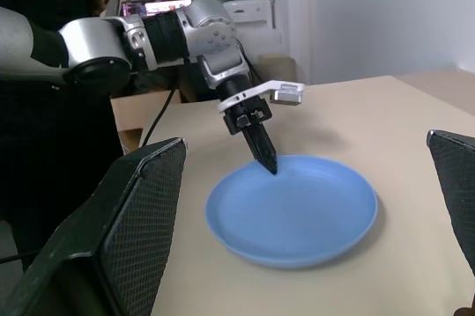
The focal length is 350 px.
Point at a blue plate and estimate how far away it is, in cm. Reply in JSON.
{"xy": [298, 217], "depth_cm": 37.5}
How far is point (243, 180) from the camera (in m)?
0.45
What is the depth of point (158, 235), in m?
0.08
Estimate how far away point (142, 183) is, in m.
0.07
